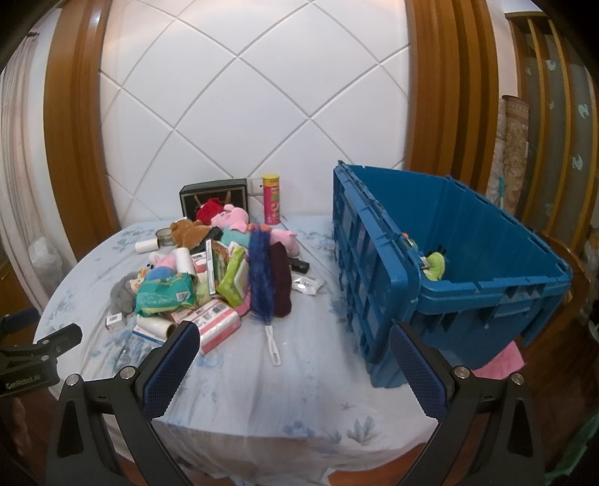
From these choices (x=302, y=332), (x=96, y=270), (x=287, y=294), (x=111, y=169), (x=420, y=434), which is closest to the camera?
(x=420, y=434)

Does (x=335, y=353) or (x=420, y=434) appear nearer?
(x=420, y=434)

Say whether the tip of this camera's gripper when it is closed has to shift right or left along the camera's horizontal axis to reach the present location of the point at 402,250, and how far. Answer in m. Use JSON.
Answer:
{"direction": "right", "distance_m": 0.116}

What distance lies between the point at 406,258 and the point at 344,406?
302mm

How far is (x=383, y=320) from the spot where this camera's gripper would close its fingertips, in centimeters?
15.4

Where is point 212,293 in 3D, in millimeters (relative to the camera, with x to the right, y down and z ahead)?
(-184, 84, 490)

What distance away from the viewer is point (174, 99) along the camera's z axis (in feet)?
2.38

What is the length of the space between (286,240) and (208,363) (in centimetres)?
41.0

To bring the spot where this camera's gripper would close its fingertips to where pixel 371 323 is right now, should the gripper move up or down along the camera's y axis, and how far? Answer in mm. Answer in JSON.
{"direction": "down", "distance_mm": 55}

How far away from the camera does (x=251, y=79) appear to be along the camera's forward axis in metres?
0.72

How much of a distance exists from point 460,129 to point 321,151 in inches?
25.42

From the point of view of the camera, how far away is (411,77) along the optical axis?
67.1cm

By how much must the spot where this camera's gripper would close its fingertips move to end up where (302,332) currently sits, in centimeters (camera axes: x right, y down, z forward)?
(1.7, 13.6, 37.0)

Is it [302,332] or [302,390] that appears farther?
[302,332]

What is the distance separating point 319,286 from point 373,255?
1.091 feet

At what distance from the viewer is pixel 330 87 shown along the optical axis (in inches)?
29.55

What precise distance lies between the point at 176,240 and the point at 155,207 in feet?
1.47

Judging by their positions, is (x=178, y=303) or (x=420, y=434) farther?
(x=178, y=303)

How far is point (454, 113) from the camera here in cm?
64.5

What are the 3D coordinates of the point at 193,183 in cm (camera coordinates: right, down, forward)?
(-46.2, -33.2, 95.2)

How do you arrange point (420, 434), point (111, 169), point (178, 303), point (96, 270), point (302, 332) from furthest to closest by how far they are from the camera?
point (111, 169) → point (96, 270) → point (302, 332) → point (178, 303) → point (420, 434)

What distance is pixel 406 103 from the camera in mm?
770

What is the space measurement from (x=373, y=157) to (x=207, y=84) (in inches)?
31.15

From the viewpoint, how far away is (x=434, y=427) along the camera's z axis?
28.0cm

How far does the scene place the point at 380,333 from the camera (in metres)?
0.25

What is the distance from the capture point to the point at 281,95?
2.517ft

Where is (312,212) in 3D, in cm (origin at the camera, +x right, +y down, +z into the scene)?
(8.5, -19.9, 105.7)
